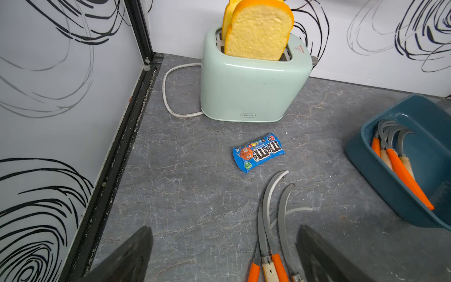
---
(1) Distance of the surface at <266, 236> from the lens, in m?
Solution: 0.302m
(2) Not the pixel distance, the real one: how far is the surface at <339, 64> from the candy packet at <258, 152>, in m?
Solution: 0.469m
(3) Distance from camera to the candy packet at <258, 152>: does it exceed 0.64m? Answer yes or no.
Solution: No
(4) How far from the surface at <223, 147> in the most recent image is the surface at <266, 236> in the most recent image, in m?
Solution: 0.193m
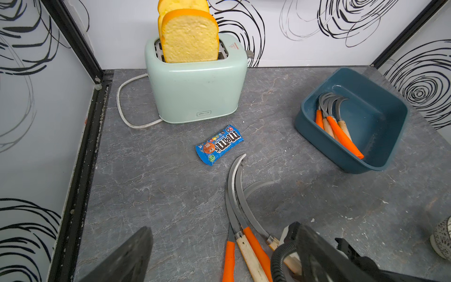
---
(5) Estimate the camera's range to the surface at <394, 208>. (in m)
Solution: 0.403m
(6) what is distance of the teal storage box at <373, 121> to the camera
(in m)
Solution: 0.547m
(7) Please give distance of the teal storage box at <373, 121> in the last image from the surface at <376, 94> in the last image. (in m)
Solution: 0.091m
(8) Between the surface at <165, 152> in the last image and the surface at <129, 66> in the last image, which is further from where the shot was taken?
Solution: The surface at <129, 66> in the last image
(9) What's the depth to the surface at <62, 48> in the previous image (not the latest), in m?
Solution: 0.254m
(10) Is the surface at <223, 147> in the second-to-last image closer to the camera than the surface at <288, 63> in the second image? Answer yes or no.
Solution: Yes
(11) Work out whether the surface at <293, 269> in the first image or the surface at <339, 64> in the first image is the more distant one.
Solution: The surface at <339, 64> in the first image
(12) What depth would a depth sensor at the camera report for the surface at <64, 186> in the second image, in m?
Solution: 0.354m
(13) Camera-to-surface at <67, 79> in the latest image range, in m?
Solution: 0.404m
